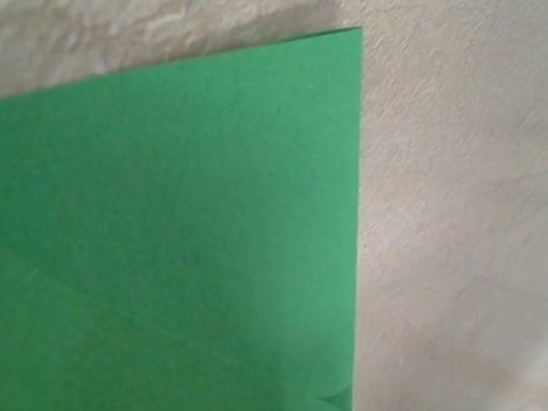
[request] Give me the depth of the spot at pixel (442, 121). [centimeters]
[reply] 11.4 cm
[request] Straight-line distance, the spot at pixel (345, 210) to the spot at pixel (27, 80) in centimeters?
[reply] 5.2 cm
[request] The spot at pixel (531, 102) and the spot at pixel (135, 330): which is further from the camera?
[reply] the spot at pixel (531, 102)
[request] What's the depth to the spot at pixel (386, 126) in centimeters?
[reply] 9.9 cm
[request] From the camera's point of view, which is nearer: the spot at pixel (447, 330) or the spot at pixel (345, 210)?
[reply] the spot at pixel (345, 210)
